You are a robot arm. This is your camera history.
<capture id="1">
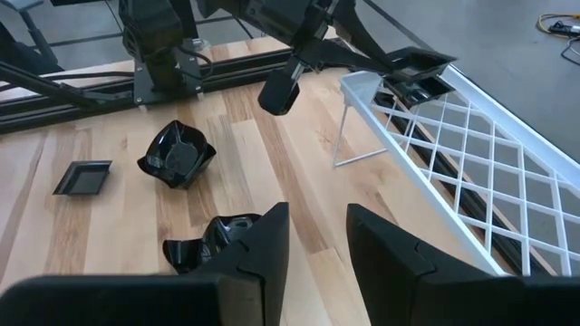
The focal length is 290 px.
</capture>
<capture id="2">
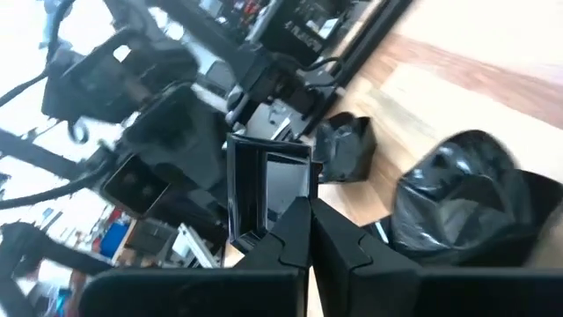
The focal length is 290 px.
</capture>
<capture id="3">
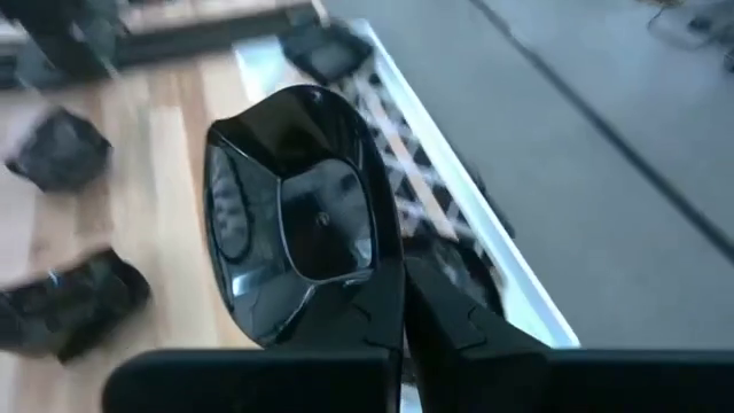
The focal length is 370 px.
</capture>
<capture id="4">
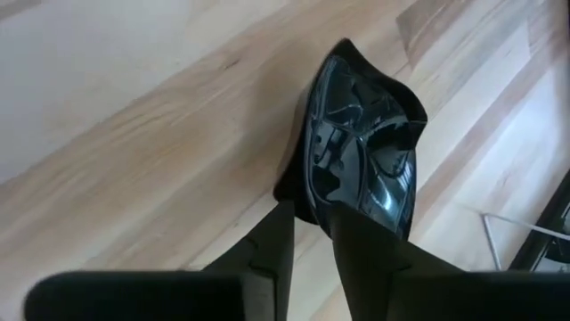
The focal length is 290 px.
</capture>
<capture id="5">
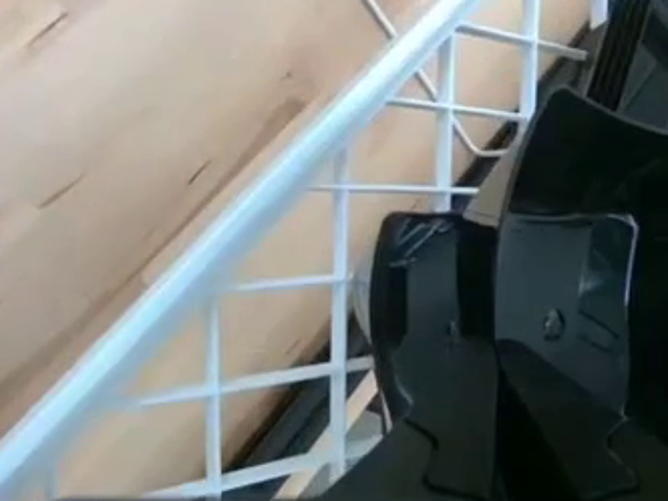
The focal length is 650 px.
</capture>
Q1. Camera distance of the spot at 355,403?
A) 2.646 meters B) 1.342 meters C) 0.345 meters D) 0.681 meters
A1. C) 0.345 meters

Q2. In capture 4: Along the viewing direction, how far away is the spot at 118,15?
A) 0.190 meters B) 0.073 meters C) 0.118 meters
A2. C) 0.118 meters

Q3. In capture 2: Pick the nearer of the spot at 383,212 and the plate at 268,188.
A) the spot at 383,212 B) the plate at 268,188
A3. B) the plate at 268,188

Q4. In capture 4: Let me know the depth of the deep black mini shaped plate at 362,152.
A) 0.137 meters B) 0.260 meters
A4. A) 0.137 meters

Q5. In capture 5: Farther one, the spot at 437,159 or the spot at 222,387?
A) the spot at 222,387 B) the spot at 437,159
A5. B) the spot at 437,159

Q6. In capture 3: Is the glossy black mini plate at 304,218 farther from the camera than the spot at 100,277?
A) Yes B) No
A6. B) No

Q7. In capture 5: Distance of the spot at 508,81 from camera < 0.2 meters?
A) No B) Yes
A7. A) No

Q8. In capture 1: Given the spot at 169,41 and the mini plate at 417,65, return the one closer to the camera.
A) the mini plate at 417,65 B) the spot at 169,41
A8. A) the mini plate at 417,65

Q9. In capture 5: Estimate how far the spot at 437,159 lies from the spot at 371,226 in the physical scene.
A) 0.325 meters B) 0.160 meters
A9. B) 0.160 meters

